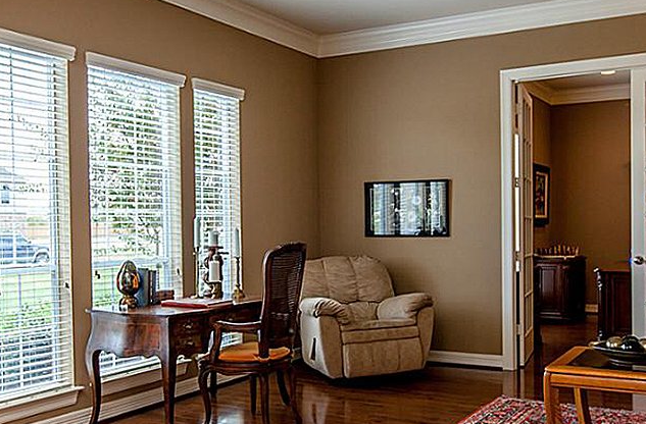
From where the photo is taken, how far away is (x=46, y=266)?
14.9 feet

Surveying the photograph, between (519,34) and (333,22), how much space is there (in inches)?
62.4

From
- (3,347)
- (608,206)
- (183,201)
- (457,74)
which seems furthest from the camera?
(608,206)

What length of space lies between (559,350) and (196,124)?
4.14 m

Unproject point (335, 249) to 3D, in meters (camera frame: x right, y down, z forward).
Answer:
(0.12, 0.36, 7.37)

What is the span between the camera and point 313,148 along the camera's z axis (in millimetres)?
7416

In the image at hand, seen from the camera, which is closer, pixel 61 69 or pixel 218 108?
pixel 61 69

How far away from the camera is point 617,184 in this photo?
33.4ft

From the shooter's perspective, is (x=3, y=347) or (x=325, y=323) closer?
(x=3, y=347)

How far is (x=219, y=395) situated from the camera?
221 inches

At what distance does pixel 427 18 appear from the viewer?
6.71m

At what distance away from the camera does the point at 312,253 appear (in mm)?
7376

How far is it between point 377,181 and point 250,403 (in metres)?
2.62

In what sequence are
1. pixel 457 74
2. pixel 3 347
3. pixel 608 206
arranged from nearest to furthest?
pixel 3 347, pixel 457 74, pixel 608 206

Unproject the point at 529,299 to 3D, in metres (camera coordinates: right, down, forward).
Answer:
(1.84, 0.78, 6.96)

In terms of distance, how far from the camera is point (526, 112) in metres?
6.92

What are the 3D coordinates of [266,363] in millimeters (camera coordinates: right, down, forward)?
(-332, 896, 4551)

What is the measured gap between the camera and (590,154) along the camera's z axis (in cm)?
1036

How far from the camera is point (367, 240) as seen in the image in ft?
23.7

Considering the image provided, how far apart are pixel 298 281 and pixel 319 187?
106 inches

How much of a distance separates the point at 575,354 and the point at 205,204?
119 inches

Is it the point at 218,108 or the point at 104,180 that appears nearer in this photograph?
the point at 104,180

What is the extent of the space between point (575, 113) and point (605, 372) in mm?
7555
